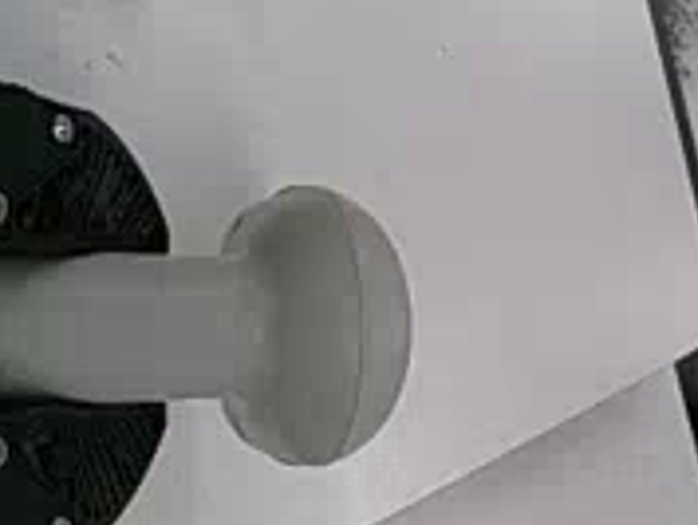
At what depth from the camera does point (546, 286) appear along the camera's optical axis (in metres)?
0.41

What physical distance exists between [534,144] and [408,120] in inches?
3.45

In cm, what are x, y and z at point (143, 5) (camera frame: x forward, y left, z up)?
(29.2, 6.5, 8.3)

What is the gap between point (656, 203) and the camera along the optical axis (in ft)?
1.63

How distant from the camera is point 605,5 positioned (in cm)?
49.5

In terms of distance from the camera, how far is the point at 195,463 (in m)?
0.27

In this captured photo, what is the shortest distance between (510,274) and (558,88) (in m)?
0.11

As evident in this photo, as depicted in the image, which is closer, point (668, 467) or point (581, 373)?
point (581, 373)

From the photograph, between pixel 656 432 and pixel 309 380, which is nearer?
pixel 309 380

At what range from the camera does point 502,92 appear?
0.42 metres

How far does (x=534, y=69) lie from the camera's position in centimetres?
43.7

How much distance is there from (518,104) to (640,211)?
11.5cm

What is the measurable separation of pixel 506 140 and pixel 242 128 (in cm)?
15.3

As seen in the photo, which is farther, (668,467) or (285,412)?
(668,467)

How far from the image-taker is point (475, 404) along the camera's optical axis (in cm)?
36.5

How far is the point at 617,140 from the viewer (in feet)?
1.57

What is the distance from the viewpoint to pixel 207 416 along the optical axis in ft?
0.92

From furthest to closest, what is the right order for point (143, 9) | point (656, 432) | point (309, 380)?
point (656, 432), point (143, 9), point (309, 380)

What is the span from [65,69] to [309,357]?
0.12 metres

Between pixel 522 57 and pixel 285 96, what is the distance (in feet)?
0.52

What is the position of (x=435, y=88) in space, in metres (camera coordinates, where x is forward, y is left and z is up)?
(0.385, -0.039, 0.077)

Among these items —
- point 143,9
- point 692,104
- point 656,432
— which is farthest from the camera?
point 692,104

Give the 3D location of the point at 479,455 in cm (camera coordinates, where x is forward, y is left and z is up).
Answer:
(36.3, -5.7, -8.4)
